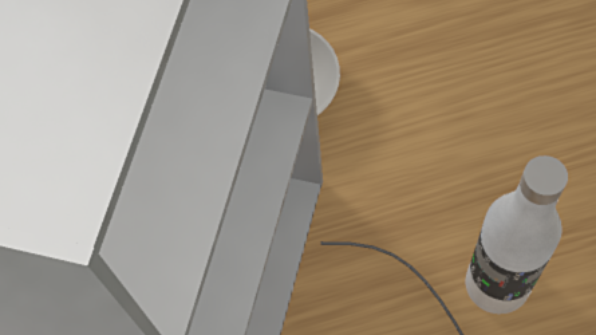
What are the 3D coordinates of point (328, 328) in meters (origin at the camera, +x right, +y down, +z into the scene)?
(0.028, 0.147, 0.812)

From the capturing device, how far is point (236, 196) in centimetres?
68.9

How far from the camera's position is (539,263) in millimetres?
692

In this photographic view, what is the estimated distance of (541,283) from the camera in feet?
2.68

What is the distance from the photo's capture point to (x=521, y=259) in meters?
0.68

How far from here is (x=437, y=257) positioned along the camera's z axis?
2.740 feet

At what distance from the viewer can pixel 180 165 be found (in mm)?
521

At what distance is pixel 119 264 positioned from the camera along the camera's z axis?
497 mm

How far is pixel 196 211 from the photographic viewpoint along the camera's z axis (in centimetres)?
50.8

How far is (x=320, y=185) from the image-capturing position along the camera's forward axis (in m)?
0.87
